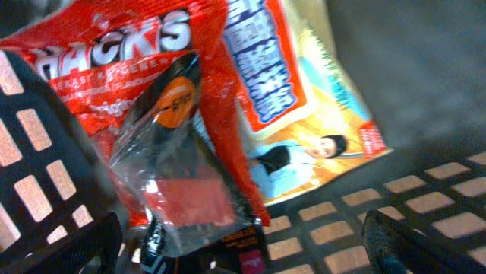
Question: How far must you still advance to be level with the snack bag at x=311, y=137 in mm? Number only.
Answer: 77

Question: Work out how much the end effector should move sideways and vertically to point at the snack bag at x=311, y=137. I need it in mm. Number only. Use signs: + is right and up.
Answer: [46, 0]

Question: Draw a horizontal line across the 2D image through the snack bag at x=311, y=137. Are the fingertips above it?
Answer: no

